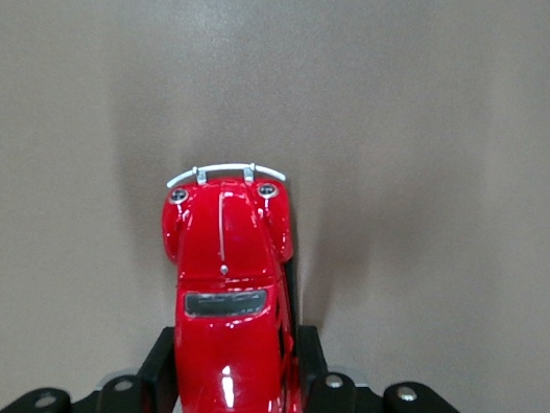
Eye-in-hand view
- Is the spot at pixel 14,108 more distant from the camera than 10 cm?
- Yes
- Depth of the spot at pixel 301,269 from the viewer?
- 16.0 cm from the camera.
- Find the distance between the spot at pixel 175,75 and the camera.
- It's about 14.8 cm away.
